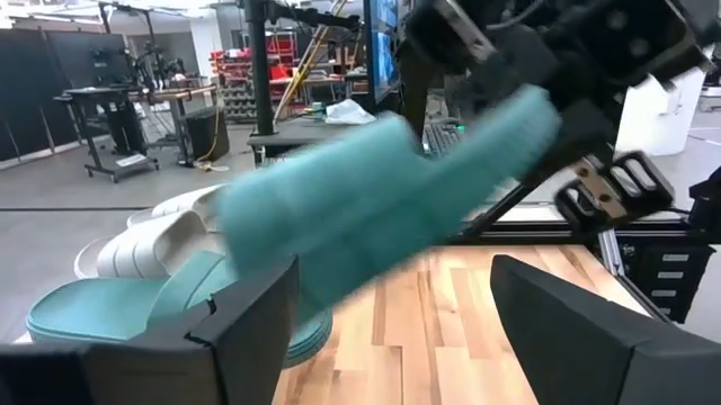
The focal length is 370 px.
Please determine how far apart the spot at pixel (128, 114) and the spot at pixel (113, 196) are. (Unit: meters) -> The actual distance between the spot at pixel (128, 114) and the spot at pixel (113, 196) is close to 1.00 meters.
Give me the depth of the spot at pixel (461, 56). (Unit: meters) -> From the viewpoint of this photo, the spot at pixel (461, 56) is 0.23 meters away.
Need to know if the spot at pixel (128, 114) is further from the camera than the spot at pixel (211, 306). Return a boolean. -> true
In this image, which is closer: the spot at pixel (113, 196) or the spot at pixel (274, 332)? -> Depth-wise, of the spot at pixel (113, 196) and the spot at pixel (274, 332), the nearer is the spot at pixel (274, 332).
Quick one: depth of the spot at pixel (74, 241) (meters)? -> The distance from the camera to the spot at pixel (74, 241) is 2.43 meters.
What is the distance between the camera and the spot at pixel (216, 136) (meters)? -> From where the picture was taken, the spot at pixel (216, 136) is about 3.69 meters away.
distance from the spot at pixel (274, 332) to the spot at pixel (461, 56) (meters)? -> The 3D distance between the spot at pixel (274, 332) and the spot at pixel (461, 56) comes to 0.21 meters.
